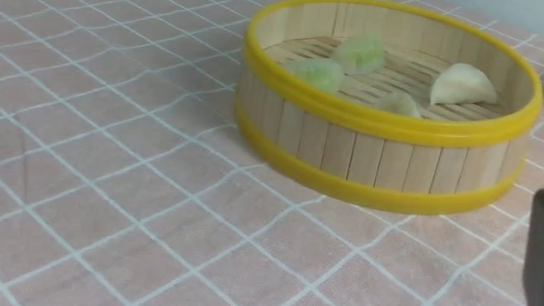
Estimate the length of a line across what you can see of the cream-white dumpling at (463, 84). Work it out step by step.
Actual size ≈ 3.2 cm
Endpoints: (463, 63), (464, 103)
Size in pixels = √((464 - 463)² + (103 - 63)²) = 40 px
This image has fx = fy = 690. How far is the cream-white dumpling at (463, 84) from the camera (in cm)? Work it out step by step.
Depth = focal length × actual size / size in pixels = 690 × 3.2 / 40 = 55.2 cm
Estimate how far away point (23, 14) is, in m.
0.649
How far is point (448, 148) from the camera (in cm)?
43.1
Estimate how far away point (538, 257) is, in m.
0.099
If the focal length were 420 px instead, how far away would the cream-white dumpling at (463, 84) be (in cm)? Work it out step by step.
Depth = focal length × actual size / size in pixels = 420 × 3.2 / 40 = 33.6 cm
